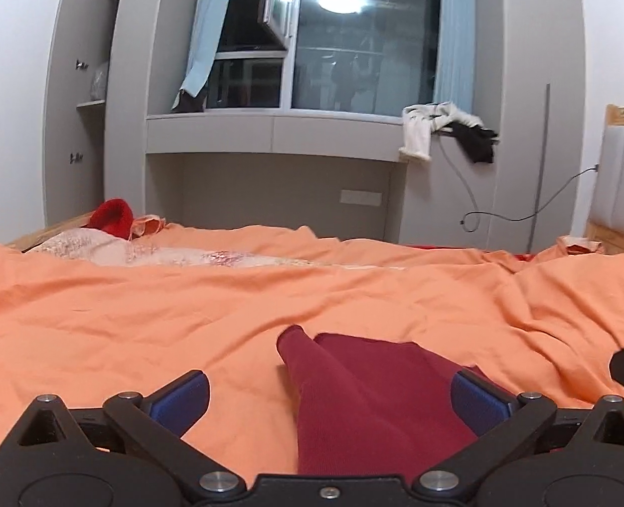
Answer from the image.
depth reading for the spot at pixel [516, 200] (feet):
5.9
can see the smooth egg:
Nope.
distance camera to the spot at pixel [168, 21] (feet):
5.9
orange cover pixel:
[101, 319]
